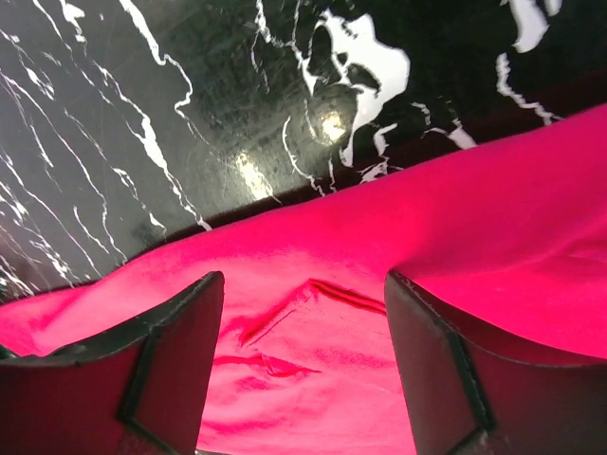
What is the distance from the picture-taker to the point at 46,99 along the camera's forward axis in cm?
21.5

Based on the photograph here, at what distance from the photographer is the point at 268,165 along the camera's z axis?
0.177 m

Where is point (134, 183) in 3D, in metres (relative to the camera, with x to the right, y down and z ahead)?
(-0.104, -0.029, 0.222)

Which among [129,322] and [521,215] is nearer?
[129,322]

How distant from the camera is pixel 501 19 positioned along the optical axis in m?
0.114

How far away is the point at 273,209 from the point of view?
0.625 ft

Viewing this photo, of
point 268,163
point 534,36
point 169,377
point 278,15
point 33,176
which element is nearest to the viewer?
point 169,377

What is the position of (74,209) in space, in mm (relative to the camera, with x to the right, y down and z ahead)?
(-167, -15, 263)

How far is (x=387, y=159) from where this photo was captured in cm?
15.2

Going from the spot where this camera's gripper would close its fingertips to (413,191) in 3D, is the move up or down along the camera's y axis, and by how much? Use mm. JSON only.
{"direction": "up", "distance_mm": 34}

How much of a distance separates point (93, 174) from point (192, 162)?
0.085 m

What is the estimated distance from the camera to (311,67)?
5.69 inches

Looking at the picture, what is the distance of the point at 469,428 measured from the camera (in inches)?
2.85

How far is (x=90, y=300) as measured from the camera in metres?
0.296

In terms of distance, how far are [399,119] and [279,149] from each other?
5.6 centimetres

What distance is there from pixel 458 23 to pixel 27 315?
1.506 feet

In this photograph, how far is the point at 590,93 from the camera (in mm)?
114

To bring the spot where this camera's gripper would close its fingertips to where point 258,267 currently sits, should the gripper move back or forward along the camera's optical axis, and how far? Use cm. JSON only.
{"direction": "forward", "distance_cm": 3.2}

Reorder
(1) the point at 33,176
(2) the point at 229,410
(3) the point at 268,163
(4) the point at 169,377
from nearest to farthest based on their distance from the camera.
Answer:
(4) the point at 169,377
(3) the point at 268,163
(1) the point at 33,176
(2) the point at 229,410

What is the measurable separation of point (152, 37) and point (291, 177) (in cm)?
8.9

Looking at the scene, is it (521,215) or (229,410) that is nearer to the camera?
(521,215)

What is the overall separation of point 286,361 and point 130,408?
16.7 cm

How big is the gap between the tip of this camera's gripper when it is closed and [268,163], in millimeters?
60

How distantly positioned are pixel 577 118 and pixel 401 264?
0.245 feet

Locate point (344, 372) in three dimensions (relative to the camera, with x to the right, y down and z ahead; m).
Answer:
(0.021, 0.080, 0.211)

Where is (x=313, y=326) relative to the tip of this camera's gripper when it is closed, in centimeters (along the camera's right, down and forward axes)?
(0.5, 3.0, 4.5)

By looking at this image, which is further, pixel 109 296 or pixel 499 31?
pixel 109 296
